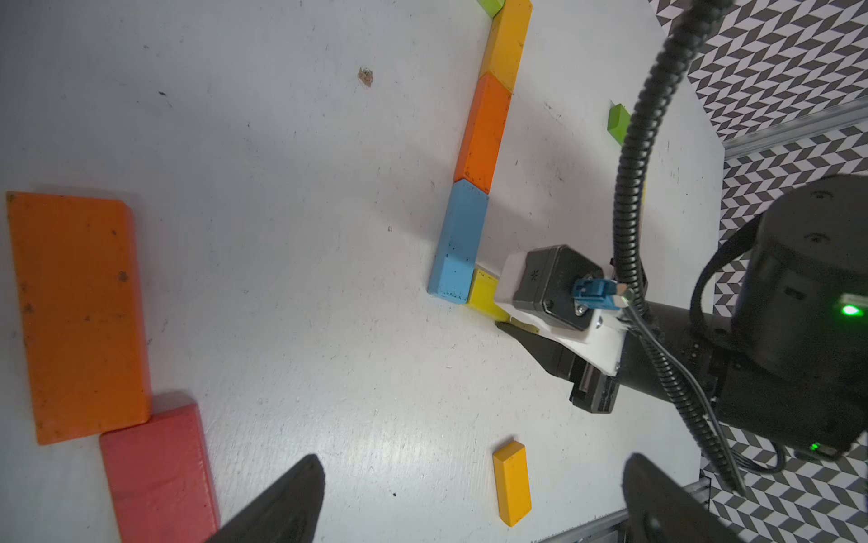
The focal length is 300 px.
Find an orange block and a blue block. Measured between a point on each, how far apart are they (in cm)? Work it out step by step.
Orange block: pixel (486, 121), depth ≈ 25.1 cm
Blue block: pixel (468, 200), depth ≈ 24.0 cm
Offset across the image ≈ 6.7 cm
Depth offset = 25.1 - 24.0 = 1.1 cm
Straight-line distance = √(offset across the image² + depth offset²) = √(6.7² + 1.1²) = 6.8 cm
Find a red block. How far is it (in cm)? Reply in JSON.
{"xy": [155, 457], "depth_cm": 13.7}
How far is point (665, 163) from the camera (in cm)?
51.4
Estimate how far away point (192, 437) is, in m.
0.14
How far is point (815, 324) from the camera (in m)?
0.12
